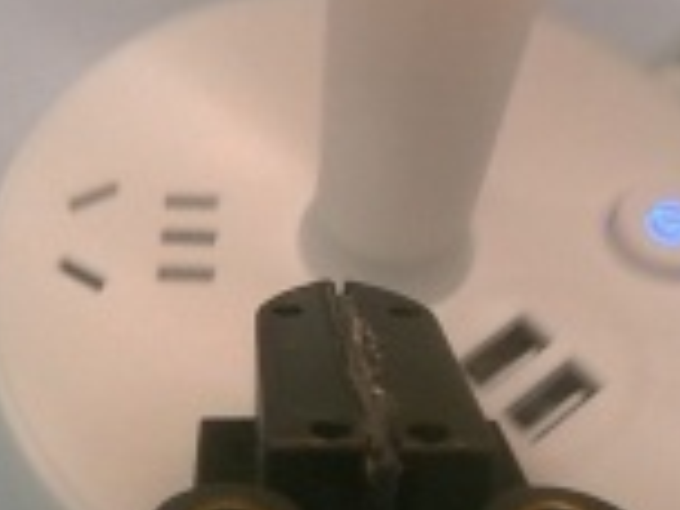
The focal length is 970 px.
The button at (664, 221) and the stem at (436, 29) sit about 6 centimeters from each other.
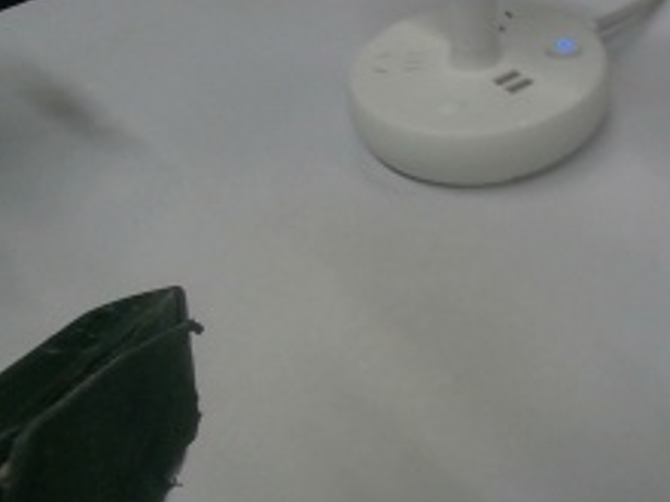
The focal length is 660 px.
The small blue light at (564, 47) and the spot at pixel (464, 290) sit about 12 centimeters from each other.
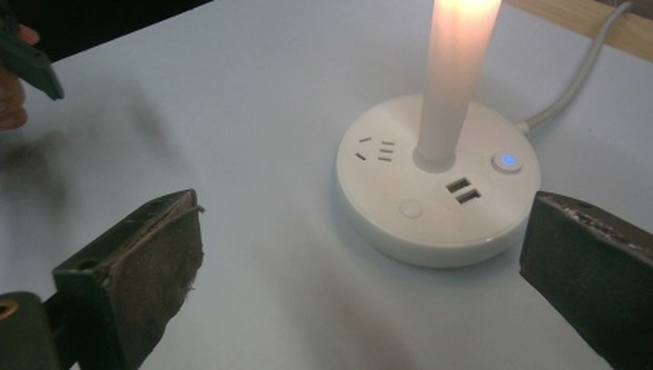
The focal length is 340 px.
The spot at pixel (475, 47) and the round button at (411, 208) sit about 8 centimeters from each other.
